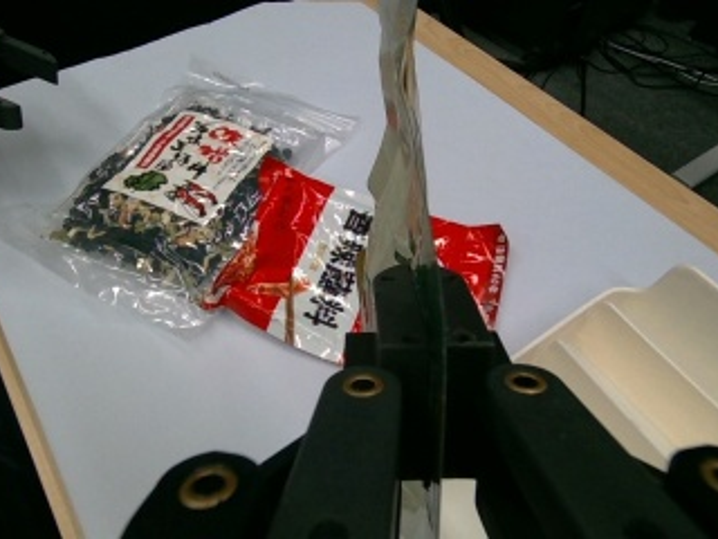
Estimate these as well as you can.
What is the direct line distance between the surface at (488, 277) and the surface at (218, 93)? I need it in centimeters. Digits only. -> 33.1
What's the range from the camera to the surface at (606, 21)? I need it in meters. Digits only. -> 1.669
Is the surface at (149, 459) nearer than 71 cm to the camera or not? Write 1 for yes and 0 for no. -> 1
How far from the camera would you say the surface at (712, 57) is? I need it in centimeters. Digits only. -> 174.2
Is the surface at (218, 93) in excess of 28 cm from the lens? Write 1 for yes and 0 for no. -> 1
